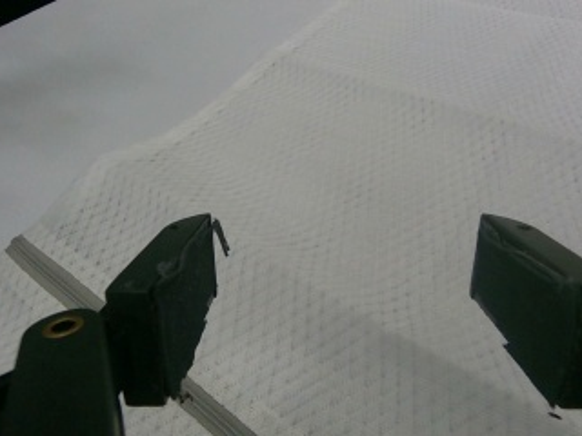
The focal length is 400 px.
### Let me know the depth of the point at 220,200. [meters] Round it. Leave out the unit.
0.23

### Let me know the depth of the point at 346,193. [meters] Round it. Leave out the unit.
0.22

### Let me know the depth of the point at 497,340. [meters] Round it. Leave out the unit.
0.16

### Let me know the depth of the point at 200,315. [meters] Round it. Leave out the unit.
0.09

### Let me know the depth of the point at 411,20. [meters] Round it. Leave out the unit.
0.32

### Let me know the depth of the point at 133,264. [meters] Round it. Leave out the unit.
0.08

